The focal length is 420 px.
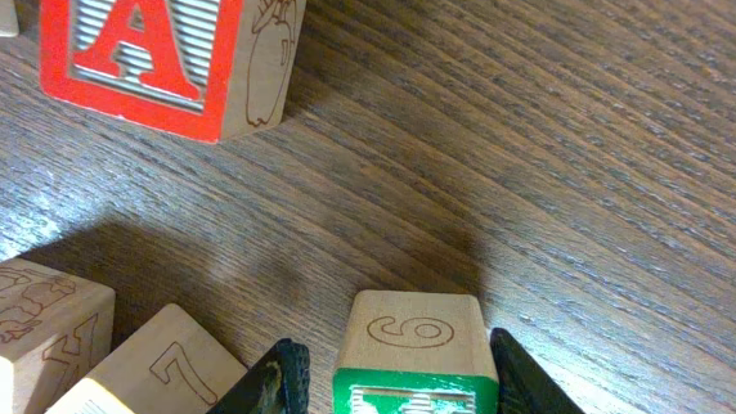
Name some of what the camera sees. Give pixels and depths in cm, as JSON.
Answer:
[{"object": "block", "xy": [149, 45], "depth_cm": 6.5}]

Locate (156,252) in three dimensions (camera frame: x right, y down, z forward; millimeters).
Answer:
(-54, 12, 109)

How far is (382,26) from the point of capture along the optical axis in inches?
3.45

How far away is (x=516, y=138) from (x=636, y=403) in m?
0.076

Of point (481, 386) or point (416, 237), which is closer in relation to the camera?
point (481, 386)

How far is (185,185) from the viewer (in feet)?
0.336

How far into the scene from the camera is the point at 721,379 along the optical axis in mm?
99

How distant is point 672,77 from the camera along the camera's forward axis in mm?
83

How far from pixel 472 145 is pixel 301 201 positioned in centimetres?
4.2

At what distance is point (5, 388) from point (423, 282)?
0.092 m

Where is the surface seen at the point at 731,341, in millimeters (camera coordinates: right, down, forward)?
(88, 33, 97)

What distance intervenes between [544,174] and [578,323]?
3.8cm

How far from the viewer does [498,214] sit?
9.5 cm

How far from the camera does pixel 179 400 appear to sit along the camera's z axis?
0.095m

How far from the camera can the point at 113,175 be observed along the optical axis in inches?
4.10

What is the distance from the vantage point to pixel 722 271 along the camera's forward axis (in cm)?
9.3

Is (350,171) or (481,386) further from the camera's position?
(350,171)
